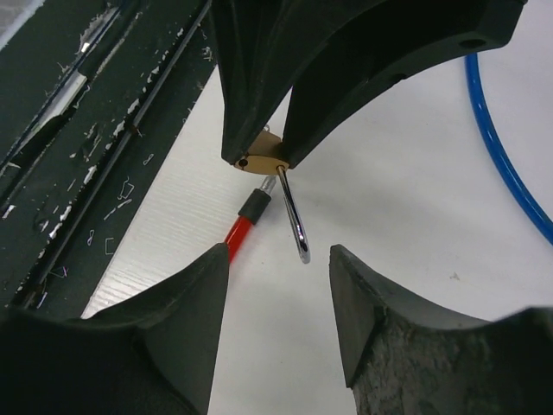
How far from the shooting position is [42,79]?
280mm

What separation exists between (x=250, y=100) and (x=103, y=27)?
0.819 feet

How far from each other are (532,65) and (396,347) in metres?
0.462

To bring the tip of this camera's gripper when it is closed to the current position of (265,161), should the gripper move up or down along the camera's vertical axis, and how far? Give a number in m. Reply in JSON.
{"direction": "up", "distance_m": 0.045}

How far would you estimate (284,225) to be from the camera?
27.8 cm

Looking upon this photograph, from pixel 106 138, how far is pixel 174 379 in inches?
9.98

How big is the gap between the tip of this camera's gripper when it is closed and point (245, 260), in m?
0.120

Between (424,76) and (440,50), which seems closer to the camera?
(440,50)

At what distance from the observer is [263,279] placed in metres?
0.262

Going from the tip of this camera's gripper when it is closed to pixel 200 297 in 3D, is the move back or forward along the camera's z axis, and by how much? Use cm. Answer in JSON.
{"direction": "back", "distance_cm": 5.1}

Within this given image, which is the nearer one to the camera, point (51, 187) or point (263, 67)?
point (263, 67)

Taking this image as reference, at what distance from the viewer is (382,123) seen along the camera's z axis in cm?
32.6

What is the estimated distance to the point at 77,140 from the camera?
0.273m

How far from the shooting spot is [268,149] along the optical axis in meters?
0.181

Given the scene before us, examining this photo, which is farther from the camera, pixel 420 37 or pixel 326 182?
pixel 326 182

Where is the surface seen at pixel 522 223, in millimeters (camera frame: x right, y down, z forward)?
(229, 11, 315)

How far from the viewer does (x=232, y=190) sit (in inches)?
11.06

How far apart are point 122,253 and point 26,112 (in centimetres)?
14.2

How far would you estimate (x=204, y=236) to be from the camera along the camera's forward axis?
0.873 ft

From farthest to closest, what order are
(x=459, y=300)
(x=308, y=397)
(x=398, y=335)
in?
(x=459, y=300) → (x=308, y=397) → (x=398, y=335)

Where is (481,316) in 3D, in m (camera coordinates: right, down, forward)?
(0.169, 0.088, 0.281)

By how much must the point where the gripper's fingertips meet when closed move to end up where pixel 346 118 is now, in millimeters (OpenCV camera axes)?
(32, -63, 10)

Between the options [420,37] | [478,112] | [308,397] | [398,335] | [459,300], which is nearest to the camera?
[398,335]

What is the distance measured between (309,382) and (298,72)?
0.698ft

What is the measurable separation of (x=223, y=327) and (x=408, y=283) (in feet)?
0.503

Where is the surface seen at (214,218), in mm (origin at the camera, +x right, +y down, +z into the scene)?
(-52, 6, 272)

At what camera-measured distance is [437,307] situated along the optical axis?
8.2cm
